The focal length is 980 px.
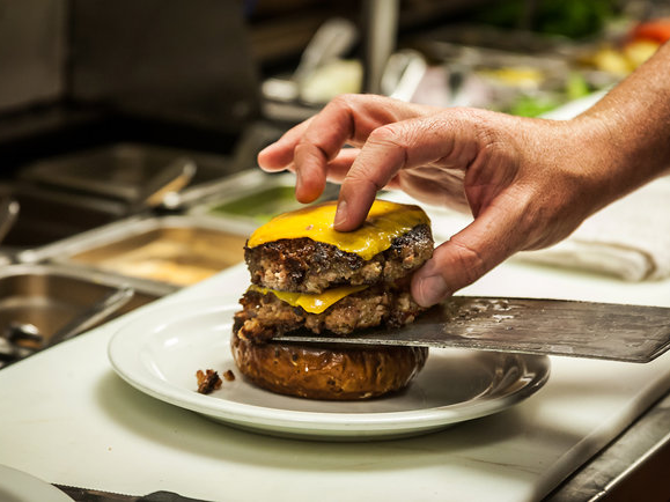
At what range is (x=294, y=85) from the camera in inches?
175

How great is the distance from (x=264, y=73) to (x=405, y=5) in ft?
4.74

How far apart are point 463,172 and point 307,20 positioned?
13.7ft

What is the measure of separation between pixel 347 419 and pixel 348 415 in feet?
0.05

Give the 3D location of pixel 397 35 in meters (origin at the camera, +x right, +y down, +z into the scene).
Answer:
(0.37, -1.26, 5.73)

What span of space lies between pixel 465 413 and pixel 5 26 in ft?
7.86

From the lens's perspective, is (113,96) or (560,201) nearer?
(560,201)

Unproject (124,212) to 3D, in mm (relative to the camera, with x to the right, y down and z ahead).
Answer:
(-609, -112, 2842)

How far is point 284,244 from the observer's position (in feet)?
4.16

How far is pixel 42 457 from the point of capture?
1.18 m

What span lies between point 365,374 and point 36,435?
422mm

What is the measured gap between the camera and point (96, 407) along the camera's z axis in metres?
1.33

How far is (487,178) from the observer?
1.42 meters

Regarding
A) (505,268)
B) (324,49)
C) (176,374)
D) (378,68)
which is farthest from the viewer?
(324,49)

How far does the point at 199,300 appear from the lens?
1.58 meters

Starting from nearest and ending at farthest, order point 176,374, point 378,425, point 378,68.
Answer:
point 378,425, point 176,374, point 378,68

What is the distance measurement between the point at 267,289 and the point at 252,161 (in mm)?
1902

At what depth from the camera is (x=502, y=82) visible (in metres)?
4.39

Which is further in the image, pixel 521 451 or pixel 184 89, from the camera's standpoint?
pixel 184 89

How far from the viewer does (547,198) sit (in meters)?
1.45

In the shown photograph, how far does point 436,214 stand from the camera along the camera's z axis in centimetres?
225

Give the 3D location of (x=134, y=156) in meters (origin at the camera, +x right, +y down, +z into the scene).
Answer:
(-0.69, -0.32, 3.38)

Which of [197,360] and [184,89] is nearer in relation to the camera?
[197,360]
